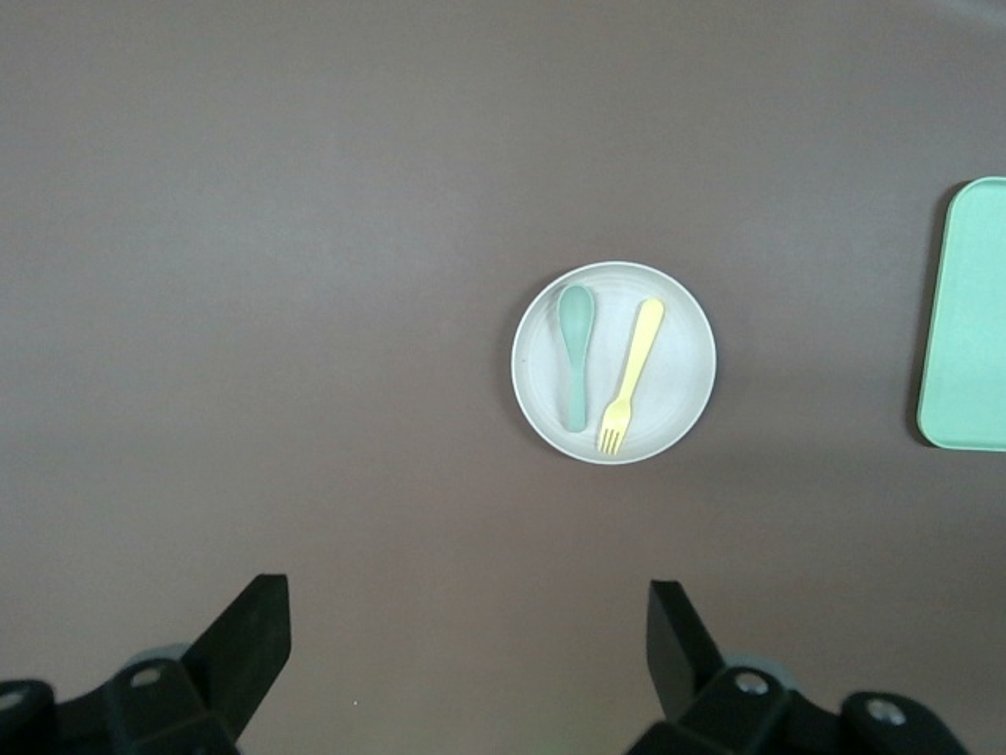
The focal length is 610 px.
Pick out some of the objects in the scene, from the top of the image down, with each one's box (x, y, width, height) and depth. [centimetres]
1. mint green tray: [918, 178, 88, 273]; 60.9 cm
2. white plate: [511, 261, 206, 203]; 61.4 cm
3. mint green spoon: [558, 285, 36, 148]; 59.4 cm
4. yellow fork: [597, 299, 68, 156]; 61.7 cm

